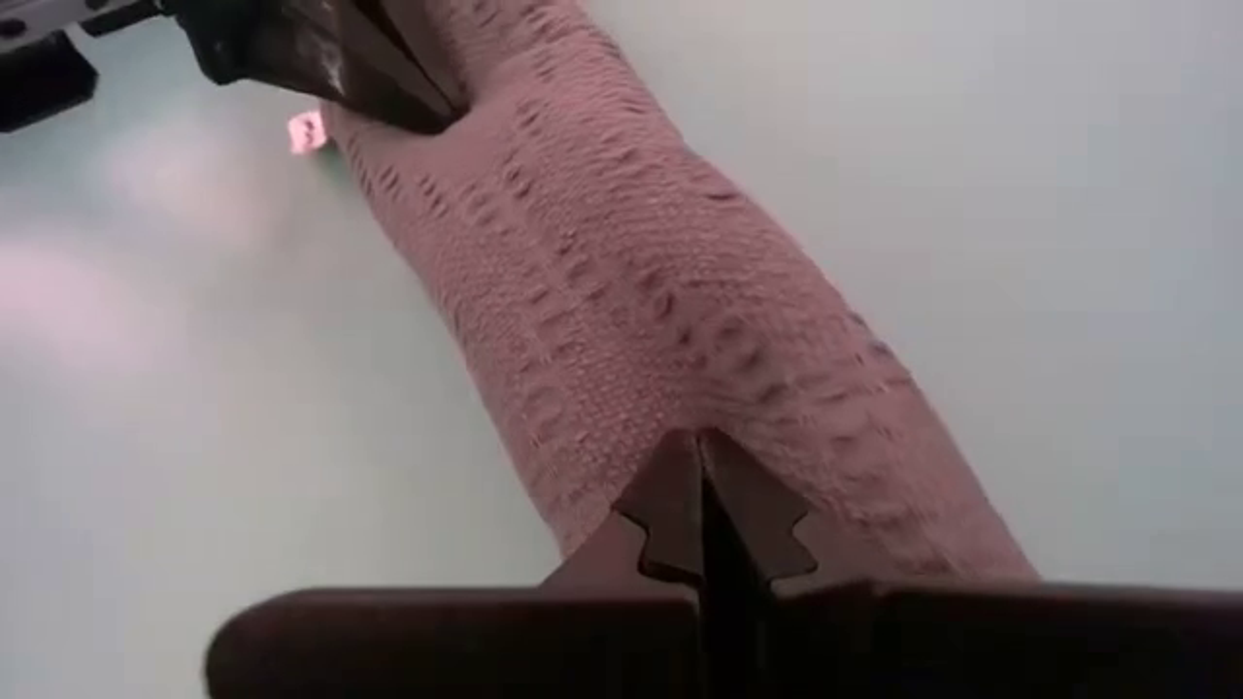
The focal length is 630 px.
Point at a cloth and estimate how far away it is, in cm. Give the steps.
Location: (649, 319)
Endpoints: (521, 472), (788, 238)
Size in pixels = sqrt((788 - 521)^2 + (472 - 238)^2) = 355 px
Real size ≈ 7.8 cm
Depth = focal length * real size / size in pixels = 630 * 7.8 / 355 = 13.8 cm
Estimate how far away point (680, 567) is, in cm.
6.2
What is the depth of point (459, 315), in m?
0.158
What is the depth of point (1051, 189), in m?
0.154
